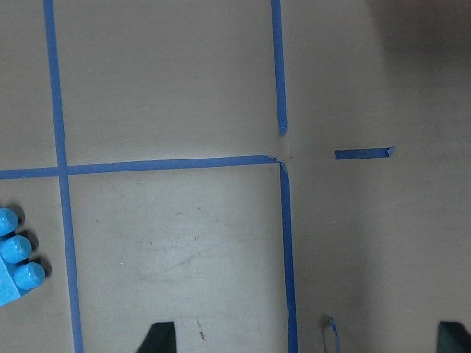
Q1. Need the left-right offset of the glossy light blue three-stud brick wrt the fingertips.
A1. 0.29m to the left.

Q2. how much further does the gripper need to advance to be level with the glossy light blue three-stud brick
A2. 0.27m.

